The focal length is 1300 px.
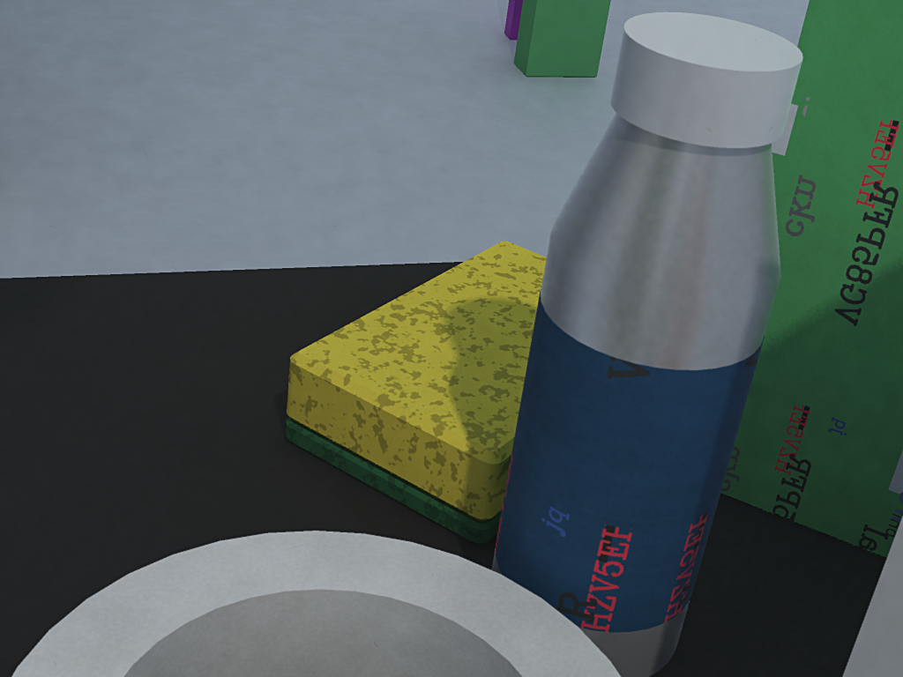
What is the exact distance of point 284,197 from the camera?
201.8cm

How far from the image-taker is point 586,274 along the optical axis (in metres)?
0.223

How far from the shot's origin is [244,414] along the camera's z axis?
1.085 ft

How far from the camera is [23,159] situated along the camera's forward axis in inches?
79.65

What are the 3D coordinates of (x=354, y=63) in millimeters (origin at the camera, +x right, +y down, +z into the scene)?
(-195, -550, 2594)

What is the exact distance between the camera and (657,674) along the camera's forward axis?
0.268m

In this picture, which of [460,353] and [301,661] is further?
[460,353]

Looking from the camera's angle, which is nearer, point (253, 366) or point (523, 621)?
point (523, 621)

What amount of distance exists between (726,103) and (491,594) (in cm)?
10.2

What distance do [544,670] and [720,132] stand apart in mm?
99

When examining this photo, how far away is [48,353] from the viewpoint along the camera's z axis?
0.344m

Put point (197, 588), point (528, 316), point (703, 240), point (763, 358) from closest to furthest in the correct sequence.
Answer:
point (703, 240) → point (197, 588) → point (763, 358) → point (528, 316)

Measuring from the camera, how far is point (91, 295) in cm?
37.3

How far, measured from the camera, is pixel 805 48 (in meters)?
0.270

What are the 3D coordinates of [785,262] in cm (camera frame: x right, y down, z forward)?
(7.5, -1.7, 29.2)

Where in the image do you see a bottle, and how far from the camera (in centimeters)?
(649, 334), 22.2 centimeters

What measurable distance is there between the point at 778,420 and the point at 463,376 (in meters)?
0.076

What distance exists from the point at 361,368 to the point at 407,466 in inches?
1.04
